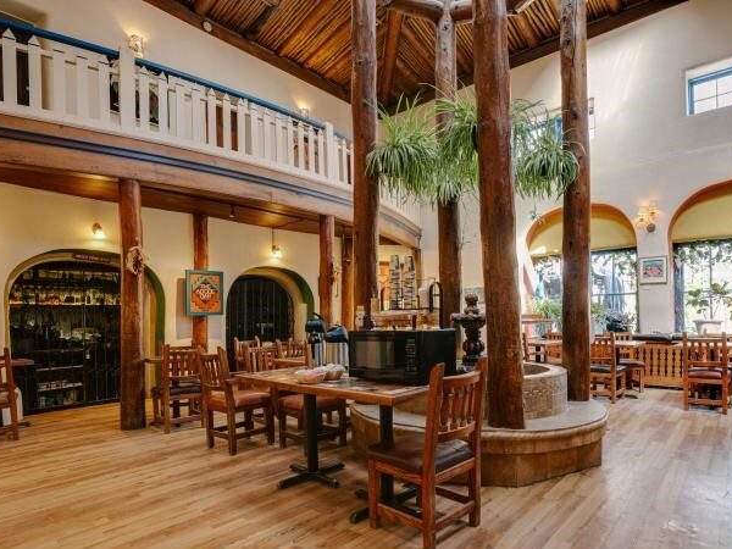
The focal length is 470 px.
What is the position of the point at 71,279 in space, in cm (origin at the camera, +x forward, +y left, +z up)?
(685, 398, -8)

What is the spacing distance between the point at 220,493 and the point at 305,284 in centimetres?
604

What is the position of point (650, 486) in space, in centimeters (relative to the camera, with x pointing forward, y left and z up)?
(302, -192, -143)

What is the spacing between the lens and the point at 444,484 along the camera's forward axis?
318 centimetres

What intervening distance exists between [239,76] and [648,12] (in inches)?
275

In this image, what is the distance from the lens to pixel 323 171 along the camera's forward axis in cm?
699

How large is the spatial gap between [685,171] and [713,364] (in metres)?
3.24

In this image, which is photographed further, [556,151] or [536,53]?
[536,53]

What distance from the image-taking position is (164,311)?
7239mm

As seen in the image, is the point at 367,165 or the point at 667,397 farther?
the point at 667,397

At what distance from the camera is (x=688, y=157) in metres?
6.70

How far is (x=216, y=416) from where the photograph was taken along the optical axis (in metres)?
5.80

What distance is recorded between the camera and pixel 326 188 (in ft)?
22.8

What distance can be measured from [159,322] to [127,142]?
2.95m

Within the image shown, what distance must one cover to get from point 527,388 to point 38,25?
768 cm

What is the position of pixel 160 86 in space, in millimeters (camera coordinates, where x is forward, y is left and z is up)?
(5519, 2270, 2101)

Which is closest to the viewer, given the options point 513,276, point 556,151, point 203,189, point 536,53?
point 513,276

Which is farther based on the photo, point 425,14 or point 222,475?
point 425,14

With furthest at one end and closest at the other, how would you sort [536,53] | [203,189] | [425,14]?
1. [536,53]
2. [203,189]
3. [425,14]

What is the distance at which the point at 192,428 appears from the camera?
207 inches

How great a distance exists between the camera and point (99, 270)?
7.09 metres

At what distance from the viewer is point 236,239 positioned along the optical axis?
8.23 metres

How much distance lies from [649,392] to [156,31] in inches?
360
